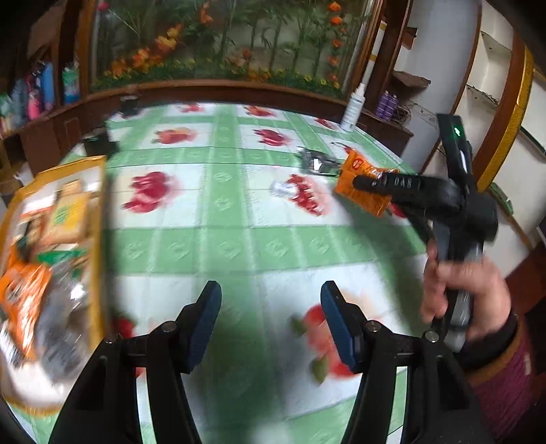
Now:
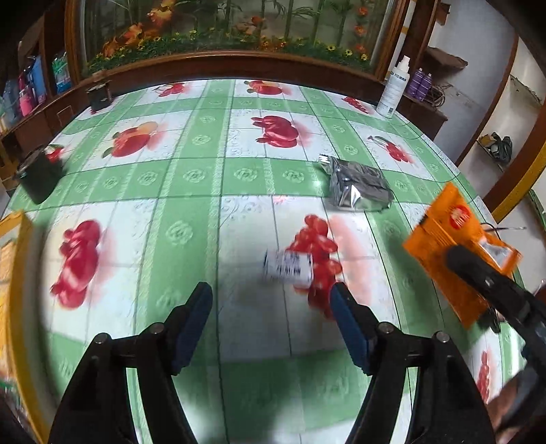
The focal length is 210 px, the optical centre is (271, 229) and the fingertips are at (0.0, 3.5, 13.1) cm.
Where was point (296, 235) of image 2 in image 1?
[286, 180]
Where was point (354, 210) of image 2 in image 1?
[319, 173]
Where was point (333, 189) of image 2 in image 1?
[305, 162]
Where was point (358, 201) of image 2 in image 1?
[320, 167]
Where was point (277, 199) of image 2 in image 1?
[275, 166]
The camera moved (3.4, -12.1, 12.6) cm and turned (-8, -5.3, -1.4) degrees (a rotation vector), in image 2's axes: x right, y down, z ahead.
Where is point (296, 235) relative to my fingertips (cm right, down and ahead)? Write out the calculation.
Match in image 1: (286, 180)
Lens distortion: small
Corrected for the turn = (286, 180) rotated by (8, 5.3, 1.4) degrees = (308, 148)
Shift in y = 148 - 235 = -87 px
Pixels from centre = 148 - 229 = -81 px
Depth = (focal length * move down - pixels from centre * move ahead) / shift = (210 * (-12.1) - (-81) * 12.6) / (-87) = (-2541 - (-1020.6)) / (-87) = -1520.4 / (-87) = 17.5 cm
Right of the camera = (x - centre x) * depth / focal length = (296 - 271) * 17.5 / 210 = 2.1 cm
Down from the camera = (y - centre y) * depth / focal length = (235 - 229) * 17.5 / 210 = 0.5 cm
From the fingertips = (right, down, depth) - fingertips = (2.1, 0.5, 17.5) - (0.0, 3.5, 13.1) = (2.1, -3.0, 4.4) cm
Between the fingers? no
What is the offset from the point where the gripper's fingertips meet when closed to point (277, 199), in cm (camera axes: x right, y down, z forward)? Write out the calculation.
Match in image 1: (275, 166)
Lens distortion: small
Corrected for the turn = (275, 166) rotated by (8, 5.3, 1.4) degrees = (297, 132)
Shift in y = 132 - 199 = -67 px
Pixels from centre = 132 - 229 = -97 px
Depth = (focal length * move down - pixels from centre * move ahead) / shift = (210 * (-12.1) - (-97) * 12.6) / (-67) = (-2541 - (-1222.2)) / (-67) = -1318.8 / (-67) = 19.7 cm
Right of the camera = (x - centre x) * depth / focal length = (277 - 271) * 19.7 / 210 = 0.6 cm
Down from the camera = (y - centre y) * depth / focal length = (199 - 229) * 19.7 / 210 = -2.8 cm
From the fingertips = (right, down, depth) - fingertips = (0.6, -2.8, 19.7) - (0.0, 3.5, 13.1) = (0.6, -6.3, 6.6) cm
Between the fingers? no
